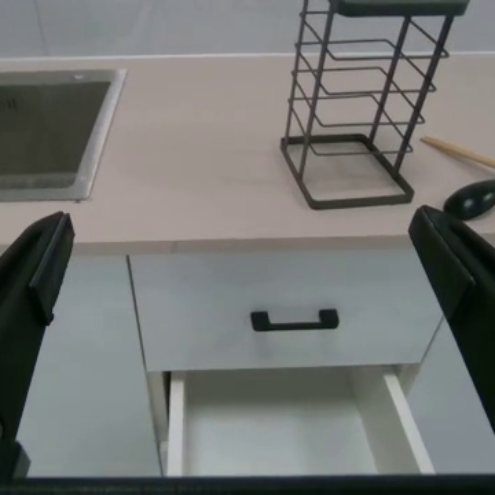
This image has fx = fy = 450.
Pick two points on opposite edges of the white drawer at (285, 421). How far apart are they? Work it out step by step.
True size ≈ 31.8 cm
Edge pixels: (169, 423), (412, 420)
Size in pixels = √((412 - 169)² + (423 - 420)²) = 243 px
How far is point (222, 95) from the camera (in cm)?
72.8
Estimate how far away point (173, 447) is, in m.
0.556
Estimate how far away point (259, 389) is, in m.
0.757
